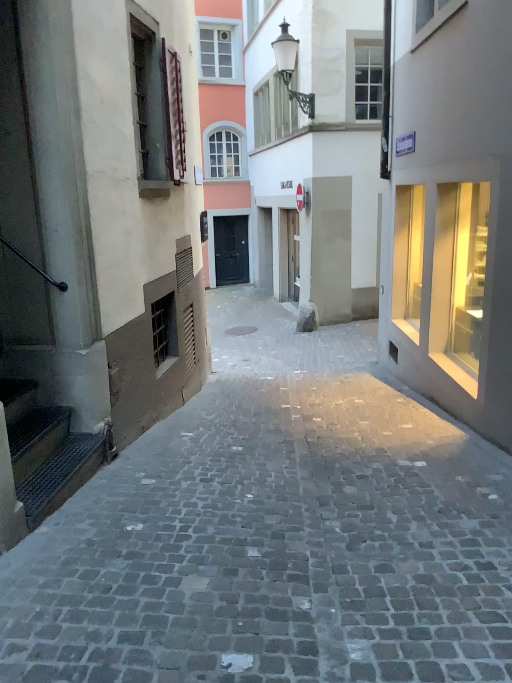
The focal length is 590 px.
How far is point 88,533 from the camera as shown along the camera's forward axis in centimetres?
296

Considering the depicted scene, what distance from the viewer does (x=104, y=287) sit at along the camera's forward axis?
4105 millimetres

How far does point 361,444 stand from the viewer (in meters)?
4.71

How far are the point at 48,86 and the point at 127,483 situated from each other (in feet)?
7.98

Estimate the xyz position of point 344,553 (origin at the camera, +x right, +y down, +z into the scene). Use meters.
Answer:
(0.43, 1.01, 2.84)

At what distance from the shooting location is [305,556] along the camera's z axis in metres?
2.82

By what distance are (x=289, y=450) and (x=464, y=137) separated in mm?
2869

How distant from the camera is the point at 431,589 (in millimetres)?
2489

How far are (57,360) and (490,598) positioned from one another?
9.31 ft

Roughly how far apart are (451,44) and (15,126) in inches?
138

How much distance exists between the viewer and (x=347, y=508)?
340cm

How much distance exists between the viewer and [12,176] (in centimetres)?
373

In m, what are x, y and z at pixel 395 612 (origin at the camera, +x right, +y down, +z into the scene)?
(0.55, 1.06, 2.34)

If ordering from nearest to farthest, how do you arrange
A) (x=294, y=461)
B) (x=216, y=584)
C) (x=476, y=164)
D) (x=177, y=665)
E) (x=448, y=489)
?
(x=177, y=665), (x=216, y=584), (x=448, y=489), (x=294, y=461), (x=476, y=164)

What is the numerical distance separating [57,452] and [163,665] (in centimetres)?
190

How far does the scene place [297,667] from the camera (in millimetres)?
2030

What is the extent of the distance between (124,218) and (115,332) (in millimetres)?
868

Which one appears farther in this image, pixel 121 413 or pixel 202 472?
pixel 121 413

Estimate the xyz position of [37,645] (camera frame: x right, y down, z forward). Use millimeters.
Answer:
(-765, 1066, 2083)

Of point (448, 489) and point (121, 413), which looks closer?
point (448, 489)

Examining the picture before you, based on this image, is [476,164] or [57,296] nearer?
[57,296]

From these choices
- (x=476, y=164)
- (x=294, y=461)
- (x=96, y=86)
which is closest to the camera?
(x=96, y=86)

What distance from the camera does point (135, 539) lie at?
9.59 ft
